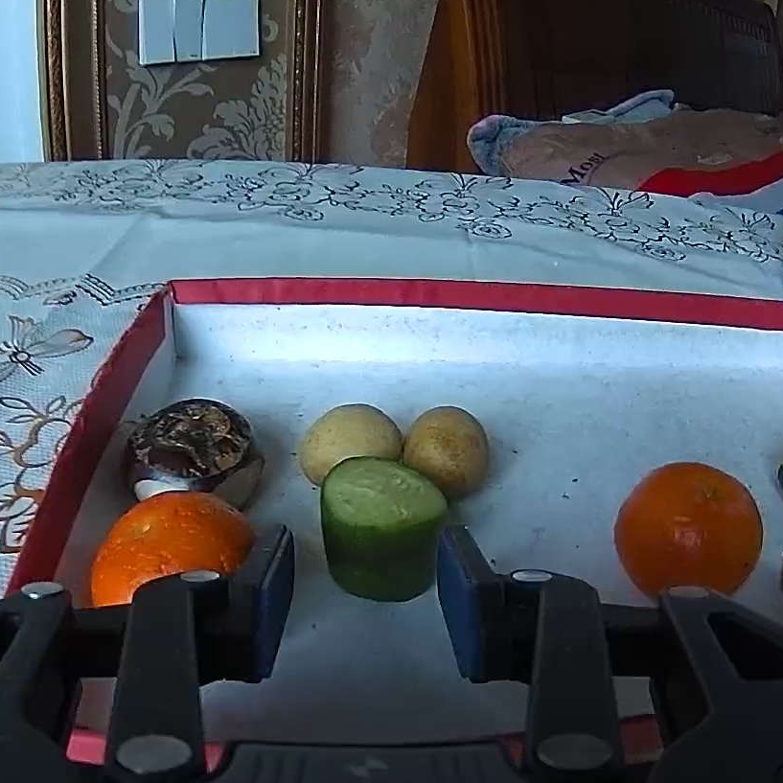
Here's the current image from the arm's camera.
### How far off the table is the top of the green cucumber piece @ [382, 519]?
3.1cm

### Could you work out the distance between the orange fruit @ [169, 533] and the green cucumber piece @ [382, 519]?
5.4cm

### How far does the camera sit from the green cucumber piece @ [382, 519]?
17.9cm

